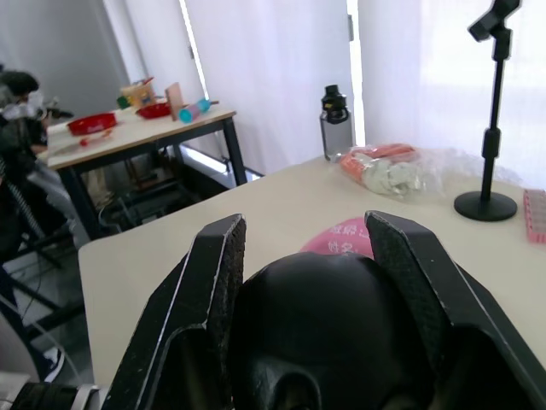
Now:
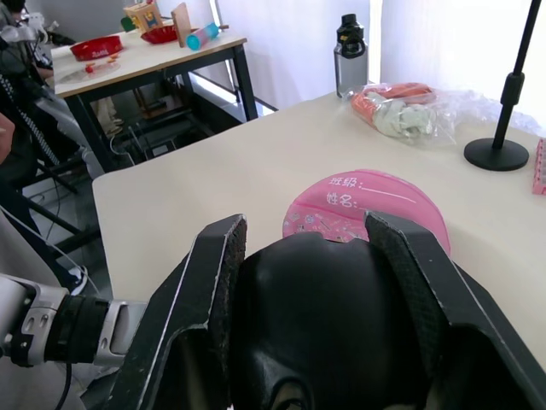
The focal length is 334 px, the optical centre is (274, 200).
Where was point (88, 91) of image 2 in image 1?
[81, 163]
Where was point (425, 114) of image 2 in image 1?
[412, 171]
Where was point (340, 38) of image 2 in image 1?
[325, 105]
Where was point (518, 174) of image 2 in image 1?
[509, 224]
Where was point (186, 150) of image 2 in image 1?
[177, 215]
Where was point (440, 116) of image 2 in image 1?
[427, 172]
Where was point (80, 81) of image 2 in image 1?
[74, 153]
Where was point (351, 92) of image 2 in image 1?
[338, 154]
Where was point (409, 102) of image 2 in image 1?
[395, 161]
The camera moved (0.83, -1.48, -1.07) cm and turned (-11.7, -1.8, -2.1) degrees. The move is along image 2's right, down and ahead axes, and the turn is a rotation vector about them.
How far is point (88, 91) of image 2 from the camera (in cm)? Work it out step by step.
In image 1: (81, 163)
Lens distortion: small
With the camera's turn undone = (81, 163) rotated by (11.7, 1.8, 2.1) degrees = (89, 85)
Shift in y = 85 - 91 = -6 px, too small to triangulate
Depth by eye ≈ 122.2 cm
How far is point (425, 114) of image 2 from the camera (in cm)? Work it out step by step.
In image 1: (412, 171)
Lens distortion: small
With the camera's turn undone = (412, 171) rotated by (11.7, 1.8, 2.1) degrees = (432, 105)
Shift in y = 105 - 114 = -9 px, too small to triangulate
Depth by eye ≈ 62.9 cm
